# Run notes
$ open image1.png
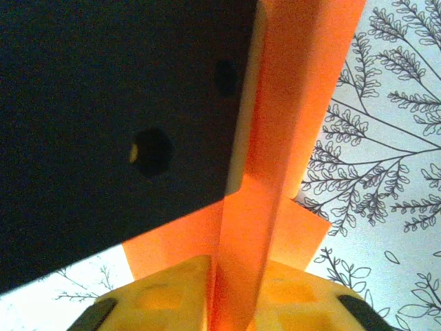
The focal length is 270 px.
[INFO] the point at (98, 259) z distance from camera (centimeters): 11
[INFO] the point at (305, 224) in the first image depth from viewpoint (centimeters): 10
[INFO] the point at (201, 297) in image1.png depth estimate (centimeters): 6
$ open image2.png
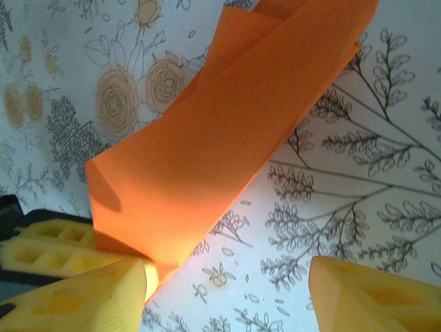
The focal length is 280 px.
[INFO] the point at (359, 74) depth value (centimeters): 9
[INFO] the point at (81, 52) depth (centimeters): 17
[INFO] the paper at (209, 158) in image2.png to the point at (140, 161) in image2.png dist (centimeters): 3
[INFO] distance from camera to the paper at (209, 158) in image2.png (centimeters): 10
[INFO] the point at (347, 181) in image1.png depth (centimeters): 10
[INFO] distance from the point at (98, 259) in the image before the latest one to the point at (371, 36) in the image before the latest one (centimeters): 14
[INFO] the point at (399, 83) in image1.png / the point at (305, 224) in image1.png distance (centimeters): 6
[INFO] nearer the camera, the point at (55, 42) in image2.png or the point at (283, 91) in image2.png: point at (283, 91) in image2.png
